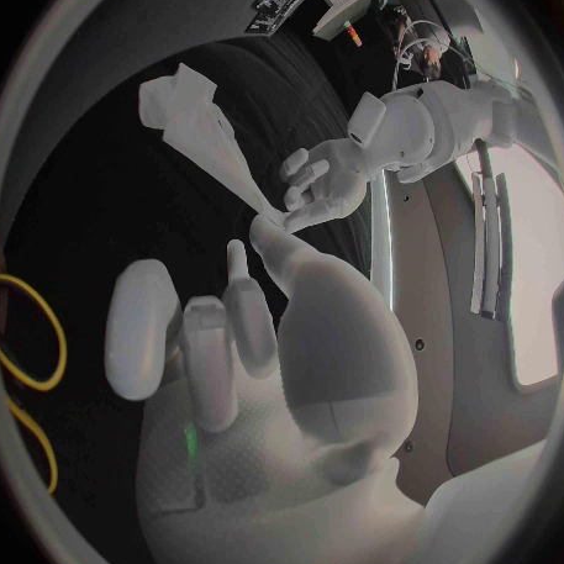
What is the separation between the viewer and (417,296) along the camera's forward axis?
1116 millimetres

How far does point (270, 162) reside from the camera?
25.75 inches

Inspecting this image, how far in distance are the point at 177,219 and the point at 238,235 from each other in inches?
8.27

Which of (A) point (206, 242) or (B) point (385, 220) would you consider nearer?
(A) point (206, 242)

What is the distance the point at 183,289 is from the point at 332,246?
0.847 meters

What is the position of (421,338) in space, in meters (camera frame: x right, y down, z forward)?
(1.084, 0.354, 0.995)

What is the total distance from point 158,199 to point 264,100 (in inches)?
25.93

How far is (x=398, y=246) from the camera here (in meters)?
1.383

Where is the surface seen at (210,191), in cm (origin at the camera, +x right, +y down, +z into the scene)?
(-22.8, -23.0, 47.0)

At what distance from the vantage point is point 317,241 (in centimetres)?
87.9

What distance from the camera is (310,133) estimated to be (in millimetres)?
892

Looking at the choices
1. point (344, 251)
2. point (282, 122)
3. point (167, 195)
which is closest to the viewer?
point (167, 195)

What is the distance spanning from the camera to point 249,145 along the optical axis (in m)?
0.574

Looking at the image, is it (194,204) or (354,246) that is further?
(354,246)

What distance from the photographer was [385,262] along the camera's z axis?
4.714 ft

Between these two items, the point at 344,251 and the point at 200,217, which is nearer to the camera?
the point at 200,217

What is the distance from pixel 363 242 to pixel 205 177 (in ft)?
4.559

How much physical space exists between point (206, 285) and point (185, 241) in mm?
122

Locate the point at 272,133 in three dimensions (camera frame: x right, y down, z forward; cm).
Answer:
(-4.5, -55.9, 66.1)

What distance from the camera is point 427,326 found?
986 mm

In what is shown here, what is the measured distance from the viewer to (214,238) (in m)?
0.480

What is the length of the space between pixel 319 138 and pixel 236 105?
65.4 centimetres

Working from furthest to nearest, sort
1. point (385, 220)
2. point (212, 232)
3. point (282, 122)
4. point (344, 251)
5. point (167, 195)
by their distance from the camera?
point (385, 220)
point (344, 251)
point (282, 122)
point (212, 232)
point (167, 195)
